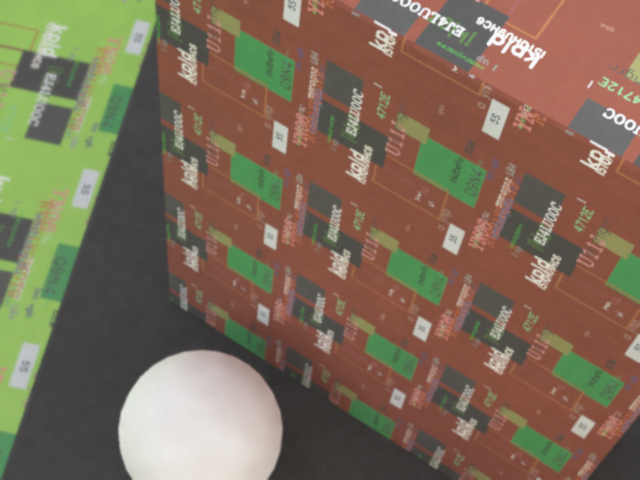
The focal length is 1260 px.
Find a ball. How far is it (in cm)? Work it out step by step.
Location: (200, 421)
Edges: (121, 415), (279, 415)
Size in the image = 279 - 121 = 158 px
Actual size: about 5.4 cm
Distance from the camera = focal length * actual size / size in the image = 1260 * 5.4 / 158 = 43.1 cm
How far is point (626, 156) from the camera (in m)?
0.281
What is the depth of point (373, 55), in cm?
30.4
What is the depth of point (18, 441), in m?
0.464
